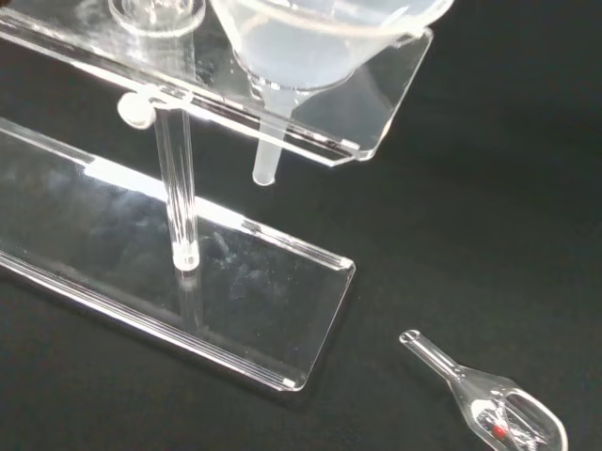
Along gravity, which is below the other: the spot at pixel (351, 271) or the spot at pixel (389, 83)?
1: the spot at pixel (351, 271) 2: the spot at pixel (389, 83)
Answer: 1
